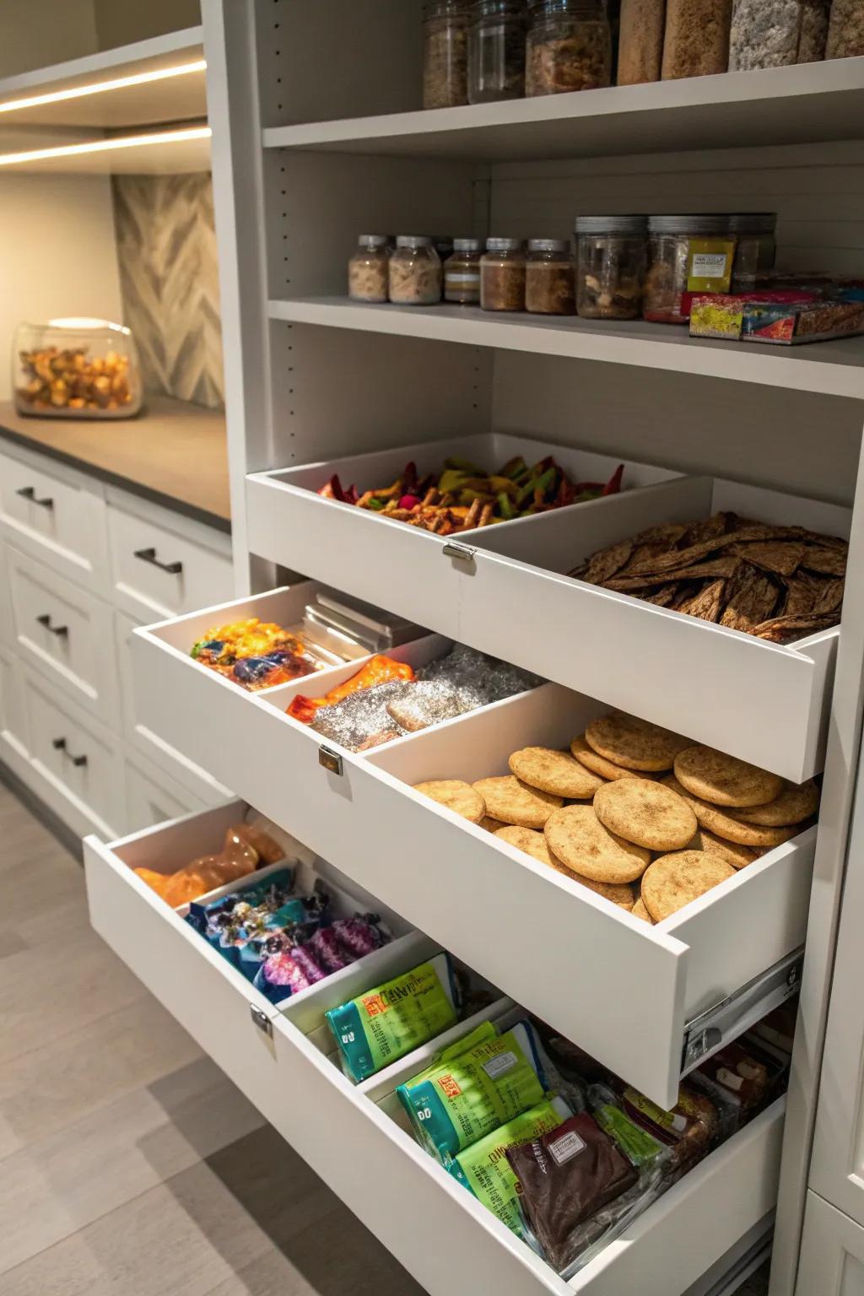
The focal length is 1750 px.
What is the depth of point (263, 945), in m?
2.152
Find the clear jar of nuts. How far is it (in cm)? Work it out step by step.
Position in the image: (612, 267)
Endpoints: (607, 319), (614, 217)
Apparent size = sqrt((614 - 607)**2 + (319 - 217)**2) = 102 px
Real size ~ 11.4 cm
Depth = focal length * real size / apparent size = 1750 * 11.4 / 102 = 195.6 cm
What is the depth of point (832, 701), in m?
1.669
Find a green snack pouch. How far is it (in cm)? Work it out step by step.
Position in the image: (474, 1089)
Endpoints: (415, 1131), (535, 1046)
Apparent size = sqrt((535 - 415)**2 + (1131 - 1046)**2) = 147 px
Real size ~ 16.0 cm
Depth = focal length * real size / apparent size = 1750 * 16.0 / 147 = 190.5 cm
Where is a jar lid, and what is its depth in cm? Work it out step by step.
Position in the image: (689, 224)
Endpoints: (648, 224), (728, 224)
Apparent size = 728 - 648 = 80 px
Real size ~ 8.6 cm
Depth = focal length * real size / apparent size = 1750 * 8.6 / 80 = 188.1 cm
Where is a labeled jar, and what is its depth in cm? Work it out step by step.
Position in the image: (685, 263)
Endpoints: (655, 321), (711, 215)
Apparent size = sqrt((711 - 655)**2 + (321 - 215)**2) = 120 px
Real size ~ 12.9 cm
Depth = focal length * real size / apparent size = 1750 * 12.9 / 120 = 188.1 cm
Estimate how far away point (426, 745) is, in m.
1.928
